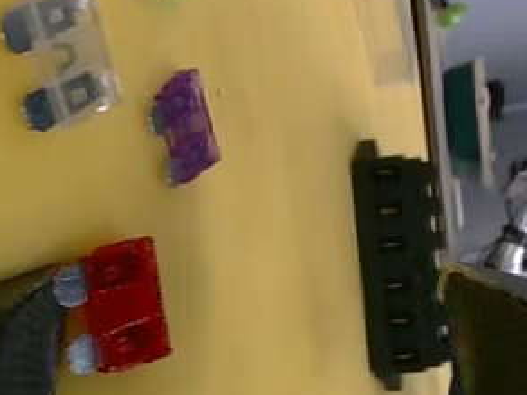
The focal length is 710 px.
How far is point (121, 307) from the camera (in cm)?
9.8
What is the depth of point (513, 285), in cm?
8.5
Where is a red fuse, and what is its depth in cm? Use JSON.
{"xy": [110, 282], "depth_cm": 9.8}
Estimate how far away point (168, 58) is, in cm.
13.3
